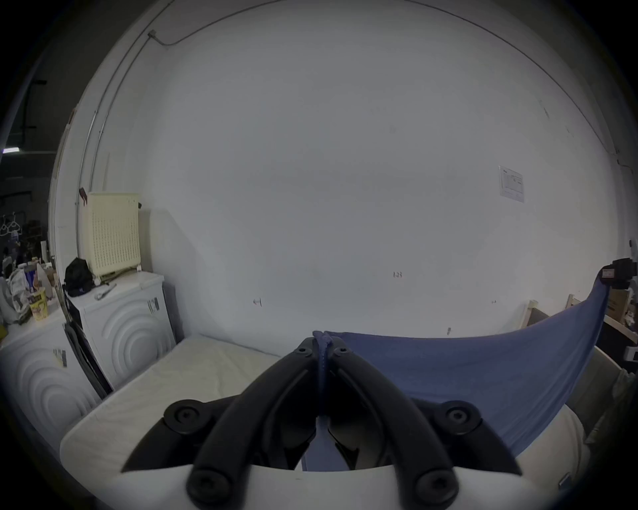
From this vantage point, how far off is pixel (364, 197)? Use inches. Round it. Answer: 29 inches.
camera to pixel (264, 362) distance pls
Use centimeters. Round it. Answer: 77 centimeters.
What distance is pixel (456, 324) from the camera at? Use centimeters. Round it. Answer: 75 centimeters.
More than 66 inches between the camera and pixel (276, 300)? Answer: No.
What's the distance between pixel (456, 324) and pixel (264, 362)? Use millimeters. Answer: 953 millimeters.
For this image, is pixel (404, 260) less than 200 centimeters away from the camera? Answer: Yes.
